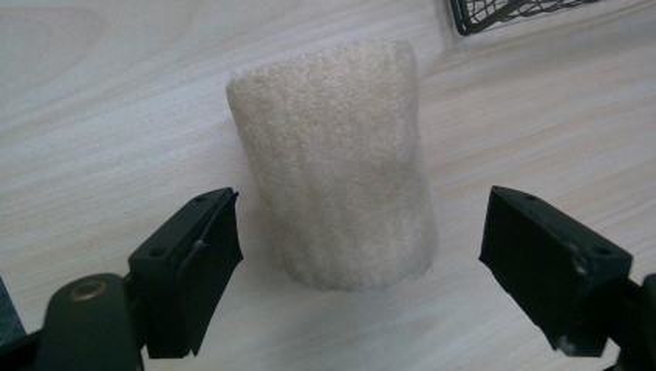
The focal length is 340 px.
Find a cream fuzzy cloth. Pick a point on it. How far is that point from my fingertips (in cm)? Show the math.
Where the fingertips would meet: at (356, 207), depth ~ 11.4 cm
Cream fuzzy cloth: at (324, 104), depth ~ 9.2 cm
Ahead = object depth - fingertip depth = 9.2 - 11.4 = -2.2 cm
Right of the fingertips ~ -1.1 cm
Down from the fingertips ~ -3.0 cm
Straight-line distance = sqrt(ahead**2 + right**2 + down**2) = sqrt((-2.2)**2 + (-1.1)**2 + (-3.0)**2) = 3.9 cm
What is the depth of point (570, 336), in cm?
6.7
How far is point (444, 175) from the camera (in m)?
0.172
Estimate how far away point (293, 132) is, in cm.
9.5
